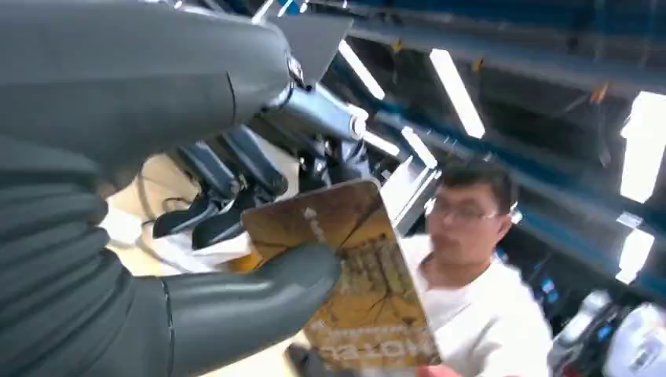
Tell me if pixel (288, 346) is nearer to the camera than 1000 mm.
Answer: yes
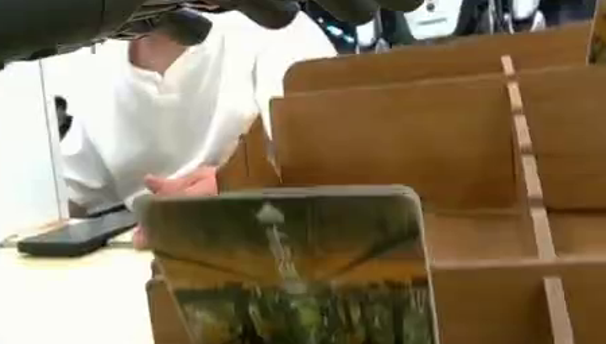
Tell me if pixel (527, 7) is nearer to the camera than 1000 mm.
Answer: no
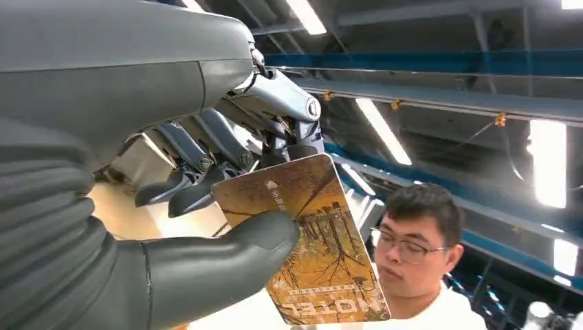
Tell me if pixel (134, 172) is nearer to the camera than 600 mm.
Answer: no
